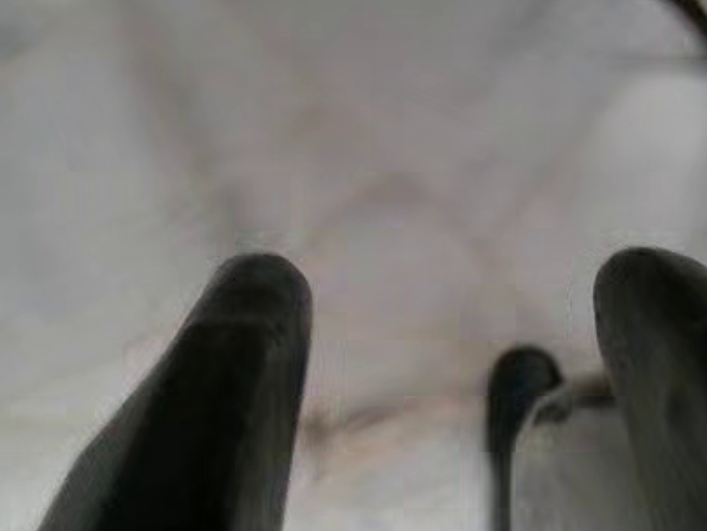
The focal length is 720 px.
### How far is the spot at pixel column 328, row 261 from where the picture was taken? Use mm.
631 mm

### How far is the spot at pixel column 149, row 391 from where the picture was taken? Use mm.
67 mm

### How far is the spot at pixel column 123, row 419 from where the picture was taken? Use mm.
65 mm

